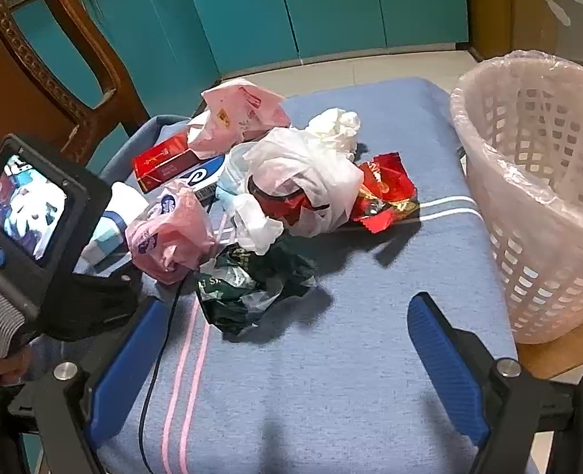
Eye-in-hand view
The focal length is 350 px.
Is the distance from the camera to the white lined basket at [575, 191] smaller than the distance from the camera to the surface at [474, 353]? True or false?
False
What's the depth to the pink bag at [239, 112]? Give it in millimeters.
Approximately 316 millimeters
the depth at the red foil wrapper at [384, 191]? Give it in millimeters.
Approximately 237 millimeters
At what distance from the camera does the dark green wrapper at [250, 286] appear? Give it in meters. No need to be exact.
Approximately 0.20 meters
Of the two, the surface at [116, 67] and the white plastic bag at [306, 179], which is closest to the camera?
The white plastic bag at [306, 179]
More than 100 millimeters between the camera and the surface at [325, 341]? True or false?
True
